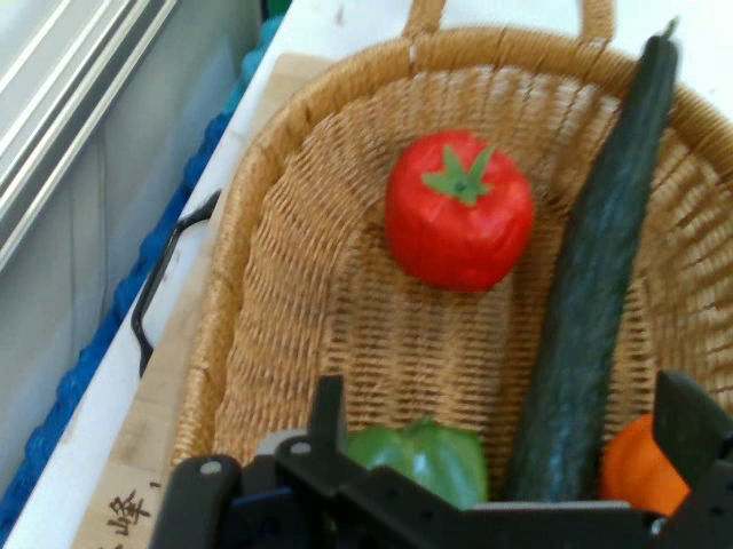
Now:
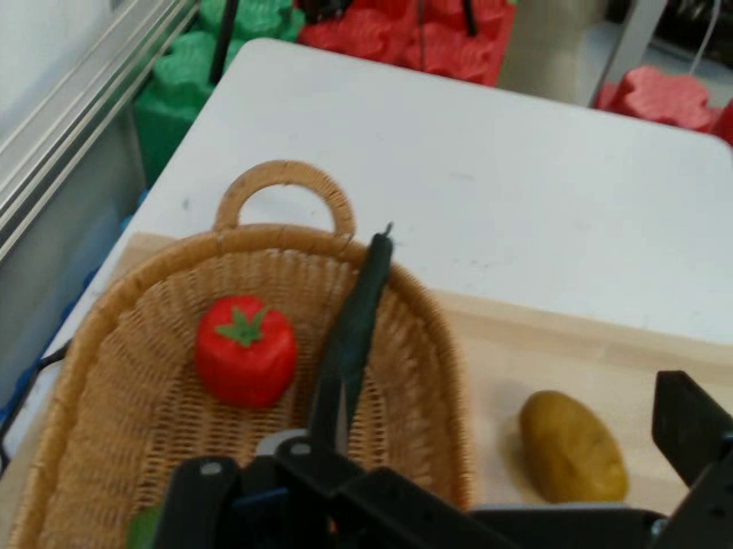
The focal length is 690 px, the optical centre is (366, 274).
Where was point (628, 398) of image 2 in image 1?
out of view
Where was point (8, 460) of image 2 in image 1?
[150, 348]
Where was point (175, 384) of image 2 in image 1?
[354, 256]
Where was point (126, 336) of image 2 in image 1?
[292, 189]
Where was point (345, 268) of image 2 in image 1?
[586, 93]
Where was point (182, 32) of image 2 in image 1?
out of view
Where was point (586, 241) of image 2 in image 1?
out of view
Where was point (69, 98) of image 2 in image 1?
out of view
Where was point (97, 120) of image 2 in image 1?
out of view
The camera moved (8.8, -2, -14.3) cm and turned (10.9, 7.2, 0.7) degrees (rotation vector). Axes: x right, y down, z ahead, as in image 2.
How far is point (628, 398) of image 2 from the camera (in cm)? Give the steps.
Match in image 1: out of view, so can't triangulate
Estimated depth ≈ 56.6 cm
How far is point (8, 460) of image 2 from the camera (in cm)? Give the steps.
Match in image 1: (150, 348)
Lens distortion: small
Corrected for the turn = (150, 348) rotated by (-10.9, -7.2, -0.7) degrees = (41, 496)
Parallax in y = 496 − 460 = 36 px
Pixels from centre = 496 − 274 = 222 px
Depth = (focal length × move down − pixels from centre × move ahead) ÷ parallax = (690 × (-2) − 222 × (-14.3)) ÷ 36 = (-1380 − (-3174.6)) ÷ 36 = 1794.6 ÷ 36 = 49.8 cm
